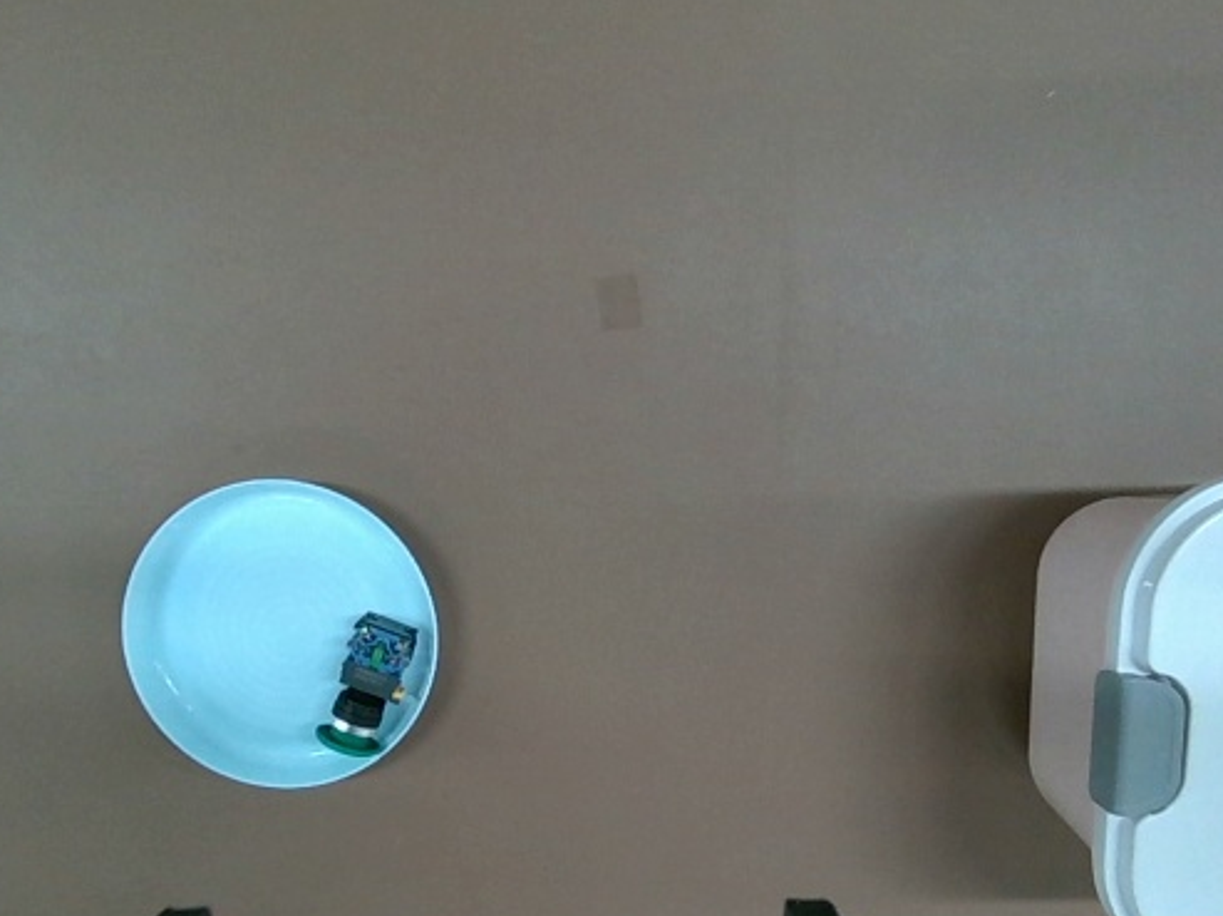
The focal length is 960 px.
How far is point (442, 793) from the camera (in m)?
0.59
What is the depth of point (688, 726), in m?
0.58
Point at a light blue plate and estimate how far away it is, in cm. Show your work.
Position in the image: (256, 577)
Edge pixels: (122, 633), (437, 633)
Size in pixels = 437 - 122 = 315 px
Physical size ~ 18.4 cm
Depth = focal length * physical size / size in pixels = 960 * 18.4 / 315 = 56.1 cm
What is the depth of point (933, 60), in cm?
52.0
